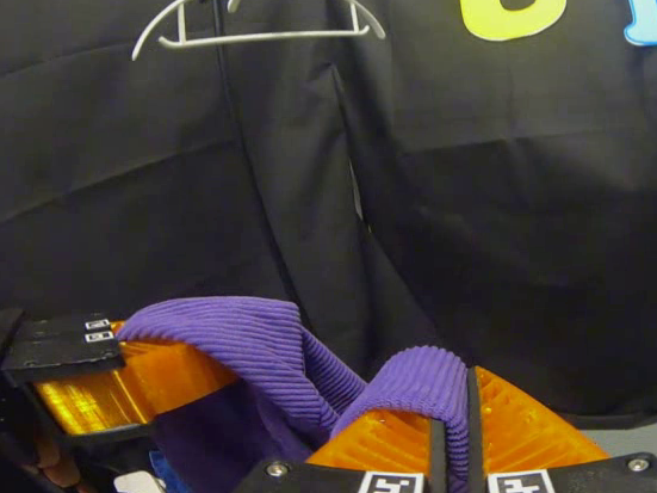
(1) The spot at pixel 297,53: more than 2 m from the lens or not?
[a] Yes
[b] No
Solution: b
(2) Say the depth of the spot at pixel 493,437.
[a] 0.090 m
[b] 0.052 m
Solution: a
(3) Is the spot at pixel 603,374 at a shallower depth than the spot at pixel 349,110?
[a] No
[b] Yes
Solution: b
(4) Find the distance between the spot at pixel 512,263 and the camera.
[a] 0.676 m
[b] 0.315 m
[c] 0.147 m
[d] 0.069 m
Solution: a
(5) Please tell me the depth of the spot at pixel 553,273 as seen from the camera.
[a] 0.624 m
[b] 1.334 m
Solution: a
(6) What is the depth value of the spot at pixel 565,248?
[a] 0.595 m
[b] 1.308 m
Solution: a
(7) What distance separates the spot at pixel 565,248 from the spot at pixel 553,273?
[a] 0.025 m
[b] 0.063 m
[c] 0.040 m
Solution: b
